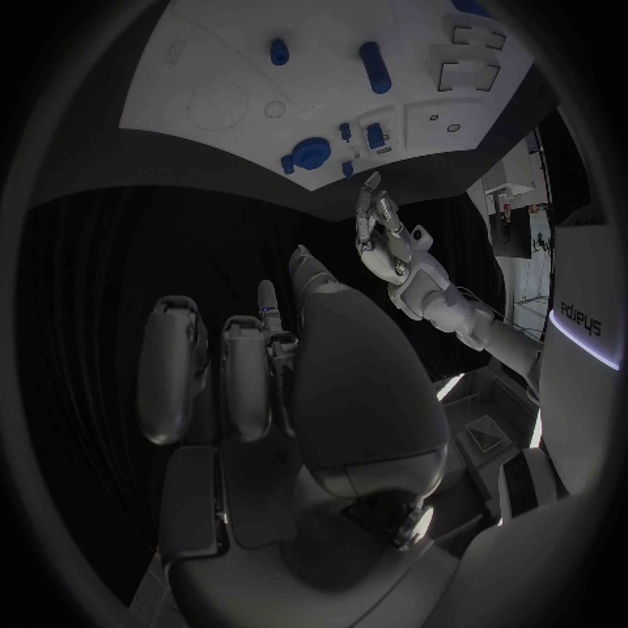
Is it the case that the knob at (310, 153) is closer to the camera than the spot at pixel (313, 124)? No.
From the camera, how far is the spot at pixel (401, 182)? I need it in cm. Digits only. 41.8
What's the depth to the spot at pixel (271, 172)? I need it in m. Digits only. 0.294
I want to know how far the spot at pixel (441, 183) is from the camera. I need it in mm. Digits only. 406
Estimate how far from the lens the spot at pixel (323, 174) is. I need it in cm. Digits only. 34.3
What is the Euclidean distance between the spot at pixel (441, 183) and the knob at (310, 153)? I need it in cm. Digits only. 46.9
